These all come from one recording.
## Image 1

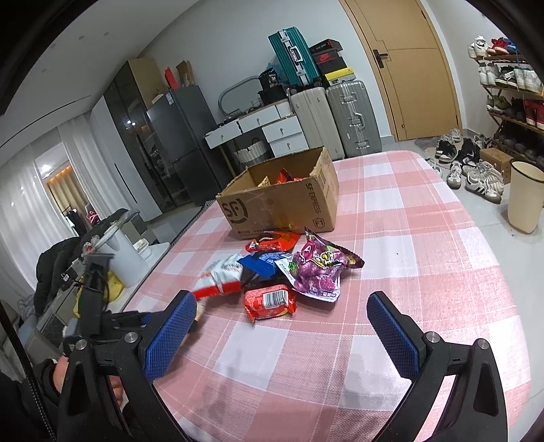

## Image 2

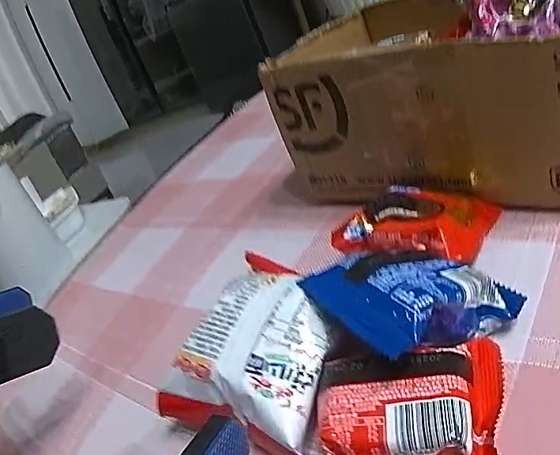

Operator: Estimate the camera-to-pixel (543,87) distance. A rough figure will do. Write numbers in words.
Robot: twenty-one centimetres
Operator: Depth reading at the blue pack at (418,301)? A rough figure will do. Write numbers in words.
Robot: twenty centimetres
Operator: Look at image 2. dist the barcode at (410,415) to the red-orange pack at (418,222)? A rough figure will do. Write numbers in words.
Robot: twelve centimetres
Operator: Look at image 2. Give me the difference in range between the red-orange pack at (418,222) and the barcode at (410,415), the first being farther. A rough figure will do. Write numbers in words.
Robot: ten centimetres
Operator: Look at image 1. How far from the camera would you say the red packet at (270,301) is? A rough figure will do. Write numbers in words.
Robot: twenty-seven centimetres
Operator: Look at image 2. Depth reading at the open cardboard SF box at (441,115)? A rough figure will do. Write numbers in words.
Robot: twenty-six centimetres
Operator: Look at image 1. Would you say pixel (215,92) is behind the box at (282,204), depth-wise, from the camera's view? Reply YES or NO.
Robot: YES
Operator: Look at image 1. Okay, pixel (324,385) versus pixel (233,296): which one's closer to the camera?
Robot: pixel (324,385)
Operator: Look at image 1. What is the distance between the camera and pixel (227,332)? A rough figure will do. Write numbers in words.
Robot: twenty-eight centimetres
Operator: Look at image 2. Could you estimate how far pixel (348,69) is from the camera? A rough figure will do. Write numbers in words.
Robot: twenty-eight centimetres
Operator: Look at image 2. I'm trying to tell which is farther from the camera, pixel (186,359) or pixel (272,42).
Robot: pixel (272,42)
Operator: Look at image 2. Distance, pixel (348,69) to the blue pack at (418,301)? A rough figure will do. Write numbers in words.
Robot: fifteen centimetres
